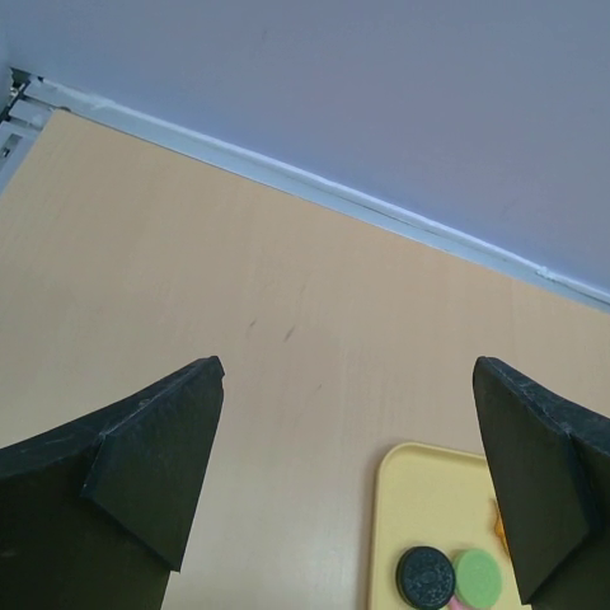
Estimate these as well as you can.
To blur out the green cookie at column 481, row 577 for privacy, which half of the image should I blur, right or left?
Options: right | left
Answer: right
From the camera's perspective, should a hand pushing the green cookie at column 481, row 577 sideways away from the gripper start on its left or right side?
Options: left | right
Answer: left
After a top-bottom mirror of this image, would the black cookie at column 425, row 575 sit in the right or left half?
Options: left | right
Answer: right
